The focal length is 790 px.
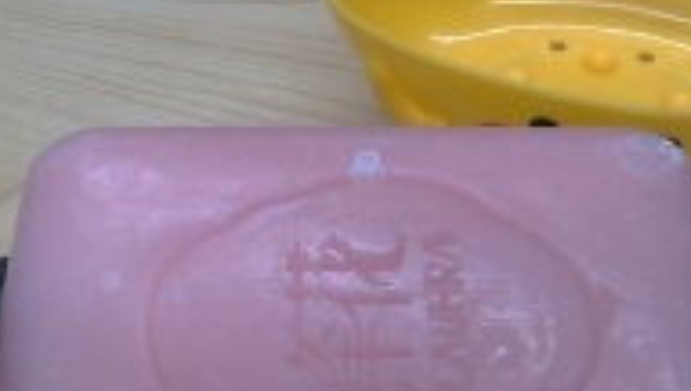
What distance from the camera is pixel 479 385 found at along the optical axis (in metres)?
0.071

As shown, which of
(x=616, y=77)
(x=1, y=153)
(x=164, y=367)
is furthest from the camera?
(x=1, y=153)

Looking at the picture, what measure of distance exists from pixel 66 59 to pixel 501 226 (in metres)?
0.201

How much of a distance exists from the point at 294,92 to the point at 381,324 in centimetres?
16.3

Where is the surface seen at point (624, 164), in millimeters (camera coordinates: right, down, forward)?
(29, -3, 85)

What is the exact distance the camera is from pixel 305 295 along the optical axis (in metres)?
0.074

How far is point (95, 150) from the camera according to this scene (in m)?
0.082

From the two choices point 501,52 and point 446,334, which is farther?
point 501,52

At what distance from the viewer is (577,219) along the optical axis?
8.1 cm

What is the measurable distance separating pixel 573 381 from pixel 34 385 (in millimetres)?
49

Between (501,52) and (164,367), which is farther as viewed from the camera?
(501,52)

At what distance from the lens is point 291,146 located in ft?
0.271

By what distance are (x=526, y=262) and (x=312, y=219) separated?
0.021 m

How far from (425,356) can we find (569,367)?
0.044ft

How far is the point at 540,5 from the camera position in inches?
7.91

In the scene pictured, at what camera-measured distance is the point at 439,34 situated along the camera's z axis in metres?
0.197

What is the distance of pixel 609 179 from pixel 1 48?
0.222 meters

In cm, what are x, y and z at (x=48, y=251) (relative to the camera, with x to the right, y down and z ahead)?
(-3.0, 0.6, 7.7)

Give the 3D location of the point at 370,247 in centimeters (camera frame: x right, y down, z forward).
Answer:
(0.2, 0.5, 7.7)

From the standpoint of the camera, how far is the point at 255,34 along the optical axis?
247 millimetres

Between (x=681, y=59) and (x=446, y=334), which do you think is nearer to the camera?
(x=446, y=334)

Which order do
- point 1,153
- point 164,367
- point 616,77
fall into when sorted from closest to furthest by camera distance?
point 164,367, point 616,77, point 1,153

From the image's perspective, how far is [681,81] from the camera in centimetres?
18.6
